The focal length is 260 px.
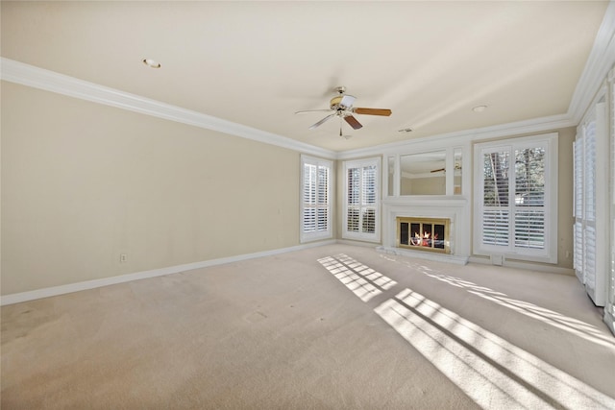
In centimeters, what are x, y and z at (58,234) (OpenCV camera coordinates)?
(-303, 36, 320)

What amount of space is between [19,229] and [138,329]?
6.69ft

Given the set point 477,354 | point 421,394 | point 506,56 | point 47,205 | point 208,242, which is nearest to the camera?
point 421,394

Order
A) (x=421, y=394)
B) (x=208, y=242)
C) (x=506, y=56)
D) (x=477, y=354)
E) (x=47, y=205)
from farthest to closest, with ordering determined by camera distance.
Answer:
(x=208, y=242) > (x=47, y=205) > (x=506, y=56) > (x=477, y=354) > (x=421, y=394)

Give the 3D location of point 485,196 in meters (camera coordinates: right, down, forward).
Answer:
(3.36, -0.16, 4.96)

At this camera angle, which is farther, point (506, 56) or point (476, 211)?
point (476, 211)

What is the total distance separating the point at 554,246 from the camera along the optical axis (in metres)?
4.33

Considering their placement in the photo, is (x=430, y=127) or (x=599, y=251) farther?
(x=430, y=127)

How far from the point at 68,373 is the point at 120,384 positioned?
16.7 inches

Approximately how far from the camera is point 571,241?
4.20 metres

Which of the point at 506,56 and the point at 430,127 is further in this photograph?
the point at 430,127

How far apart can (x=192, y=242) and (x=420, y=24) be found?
4.22 m

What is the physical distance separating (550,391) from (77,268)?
471cm

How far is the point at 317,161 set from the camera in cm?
676

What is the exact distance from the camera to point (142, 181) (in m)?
3.87

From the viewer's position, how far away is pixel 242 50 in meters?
2.53

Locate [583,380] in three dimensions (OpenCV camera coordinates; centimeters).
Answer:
(177, 112, 168)

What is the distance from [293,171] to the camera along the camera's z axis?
6160mm

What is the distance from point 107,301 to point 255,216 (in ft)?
9.20

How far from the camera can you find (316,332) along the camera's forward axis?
229cm

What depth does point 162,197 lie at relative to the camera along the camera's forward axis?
13.4 feet

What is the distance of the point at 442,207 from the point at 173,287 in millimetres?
5067

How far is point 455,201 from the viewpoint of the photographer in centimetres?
523
